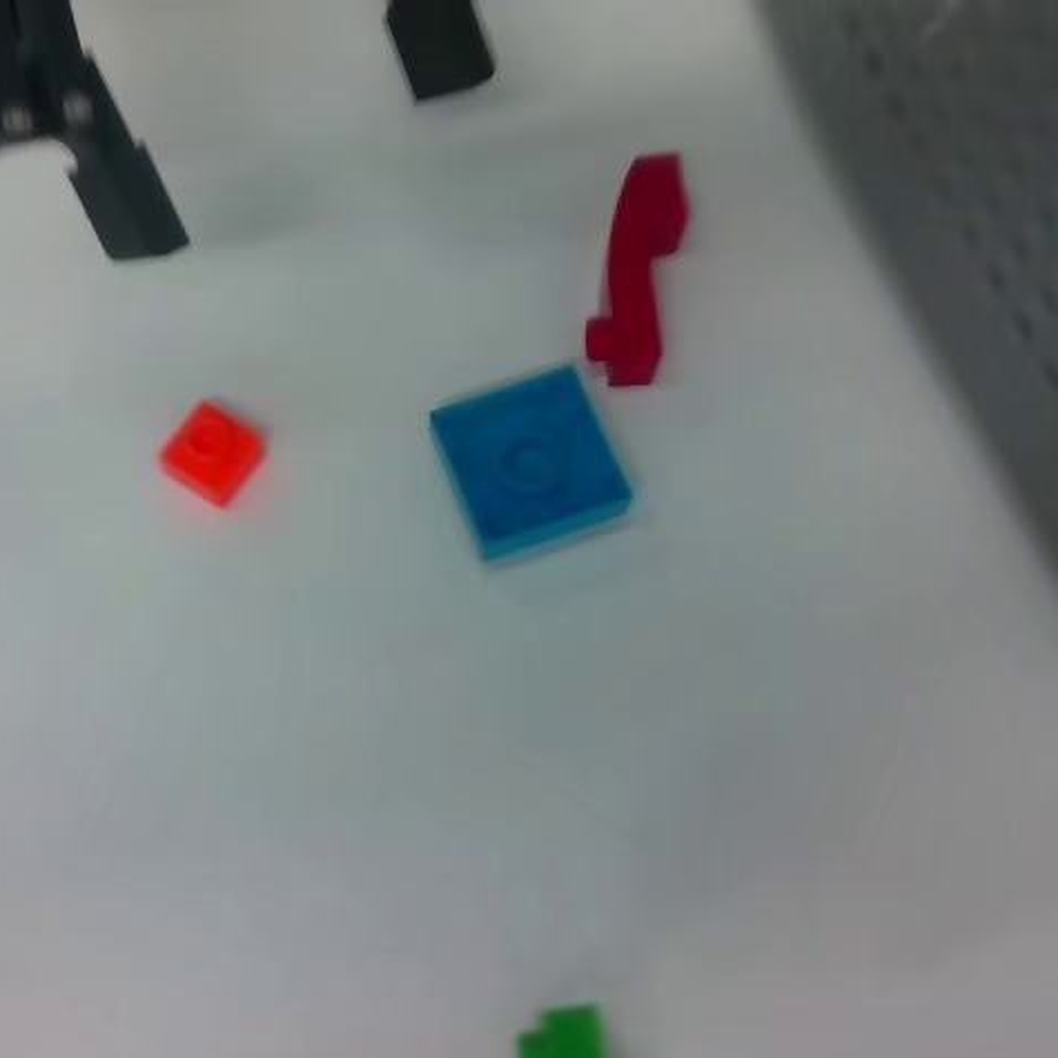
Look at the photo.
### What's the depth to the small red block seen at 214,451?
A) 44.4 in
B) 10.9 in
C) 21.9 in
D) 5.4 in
B) 10.9 in

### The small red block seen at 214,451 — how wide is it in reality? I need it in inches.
0.7 in.

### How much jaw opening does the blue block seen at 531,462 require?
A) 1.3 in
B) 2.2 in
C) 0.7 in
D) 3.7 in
A) 1.3 in

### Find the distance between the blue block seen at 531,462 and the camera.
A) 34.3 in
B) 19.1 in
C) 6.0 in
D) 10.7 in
D) 10.7 in

